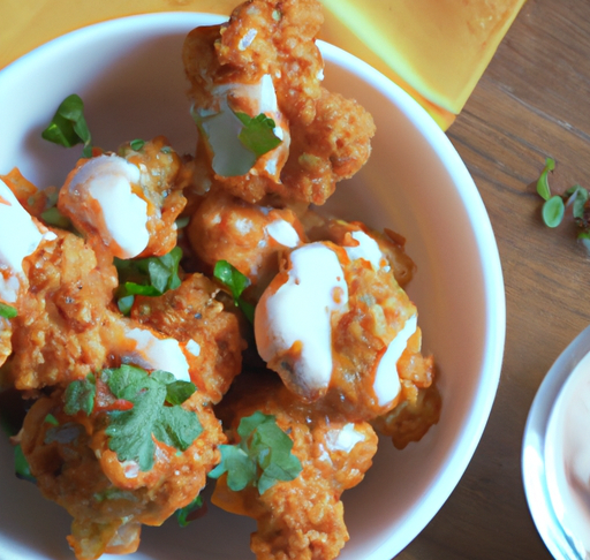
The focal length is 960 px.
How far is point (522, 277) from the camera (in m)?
0.35
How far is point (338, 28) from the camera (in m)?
0.31
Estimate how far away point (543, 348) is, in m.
0.35
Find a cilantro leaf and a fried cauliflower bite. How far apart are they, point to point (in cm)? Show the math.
Cilantro leaf: pixel (146, 416), depth ≈ 24.8 cm
Fried cauliflower bite: pixel (340, 326), depth ≈ 26.5 cm
Gap across the image ≈ 5.5 cm
Depth gap = 26.5 - 24.8 = 1.7 cm
Total distance = √(gap across the image² + depth gap²) = √(5.5² + 1.7²) = 5.8 cm
